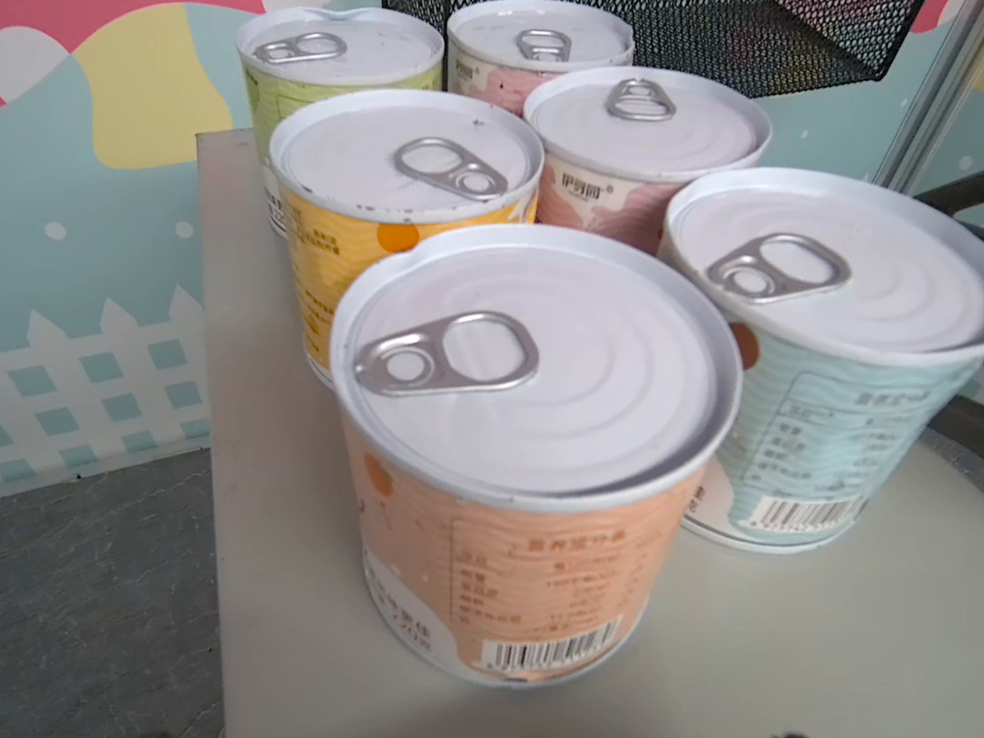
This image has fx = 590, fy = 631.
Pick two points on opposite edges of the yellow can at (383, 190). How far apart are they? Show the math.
Physical size ≈ 7.8 cm
Opposite edges: (291, 265), (490, 105)
Size in the image = √((490 − 291)² + (265 − 105)²) = 255 px
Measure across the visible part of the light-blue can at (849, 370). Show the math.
Physical size ≈ 8.2 cm
Opposite edges: (831, 175), (863, 508)
Size in the image = √((863 − 831)² + (508 − 175)²) = 335 px
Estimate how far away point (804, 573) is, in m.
0.15
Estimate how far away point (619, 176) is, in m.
0.16
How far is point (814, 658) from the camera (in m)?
0.14
